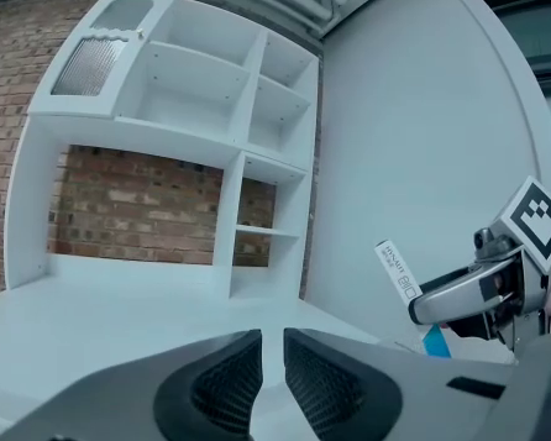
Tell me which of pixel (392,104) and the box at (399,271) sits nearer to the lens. the box at (399,271)
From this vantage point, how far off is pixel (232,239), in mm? 572 mm
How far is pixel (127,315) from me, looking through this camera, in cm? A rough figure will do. 34 cm
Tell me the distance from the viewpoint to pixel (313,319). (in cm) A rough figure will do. 50 cm
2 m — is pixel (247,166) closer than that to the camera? yes
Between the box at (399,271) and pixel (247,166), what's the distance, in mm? 641 mm
